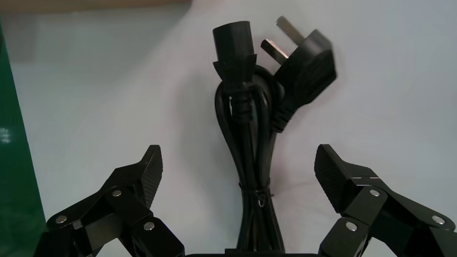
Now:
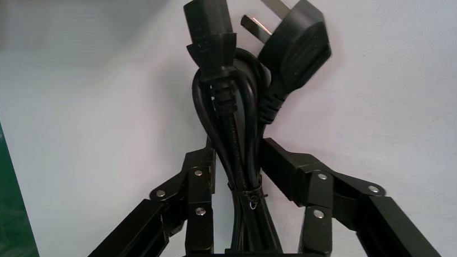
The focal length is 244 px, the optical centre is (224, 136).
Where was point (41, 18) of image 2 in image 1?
[67, 34]
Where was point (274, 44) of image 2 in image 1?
moved
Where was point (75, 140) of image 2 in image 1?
[92, 142]
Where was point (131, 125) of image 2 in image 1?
[144, 129]
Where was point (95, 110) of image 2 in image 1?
[111, 115]
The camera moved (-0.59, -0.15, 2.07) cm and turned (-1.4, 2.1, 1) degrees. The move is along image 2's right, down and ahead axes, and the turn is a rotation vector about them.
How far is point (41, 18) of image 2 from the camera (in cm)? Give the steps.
In image 1: (67, 34)
Lens distortion: small
With the camera's turn undone = (67, 34) rotated by (1.4, -2.1, -1) degrees = (50, 27)
Disparity in x = 50 − 41 = 9 px, too small to triangulate
Depth ≈ 21.8 cm
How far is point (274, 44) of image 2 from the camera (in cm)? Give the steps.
In image 1: it moved, so can't triangulate
Depth ≈ 12.3 cm
